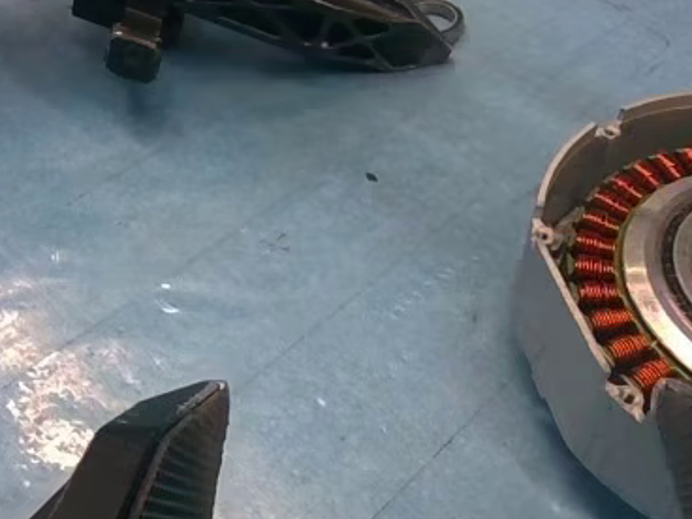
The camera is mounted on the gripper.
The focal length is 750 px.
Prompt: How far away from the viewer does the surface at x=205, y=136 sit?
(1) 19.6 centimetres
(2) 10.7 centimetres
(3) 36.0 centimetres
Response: (1)

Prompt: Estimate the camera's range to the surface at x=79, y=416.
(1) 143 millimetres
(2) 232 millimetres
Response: (1)

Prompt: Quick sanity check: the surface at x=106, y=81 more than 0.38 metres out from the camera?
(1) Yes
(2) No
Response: (2)

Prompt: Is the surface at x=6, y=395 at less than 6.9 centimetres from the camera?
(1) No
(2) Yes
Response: (1)

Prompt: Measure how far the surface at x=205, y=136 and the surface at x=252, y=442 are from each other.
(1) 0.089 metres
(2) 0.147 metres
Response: (1)

